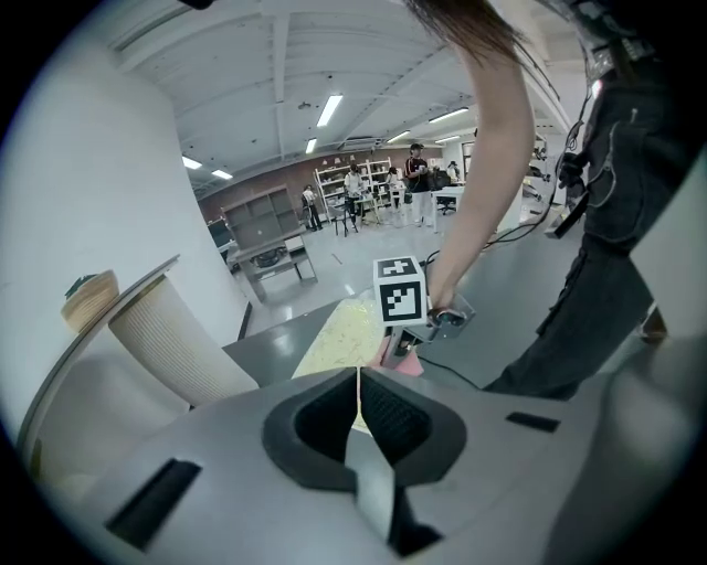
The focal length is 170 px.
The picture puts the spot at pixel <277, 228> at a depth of 2.09 m.
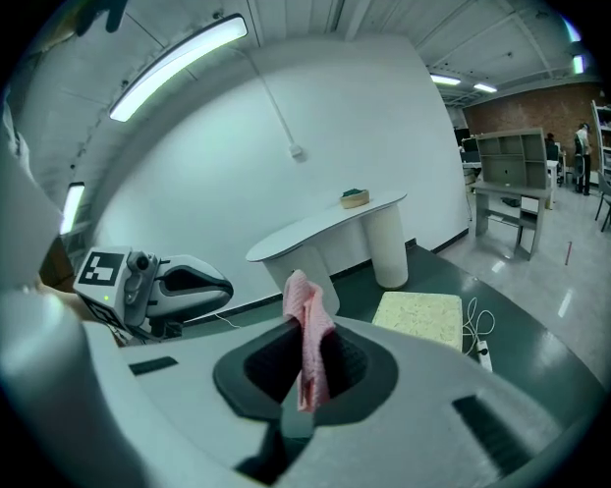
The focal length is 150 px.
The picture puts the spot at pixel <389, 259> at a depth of 1.04 m.
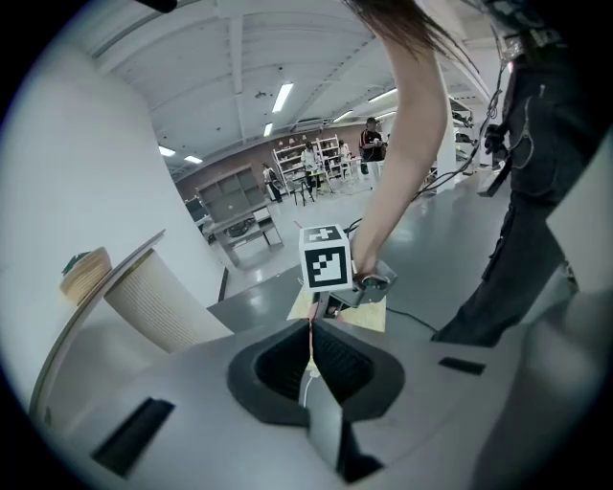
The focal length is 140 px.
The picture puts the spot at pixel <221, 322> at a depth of 0.95 m.
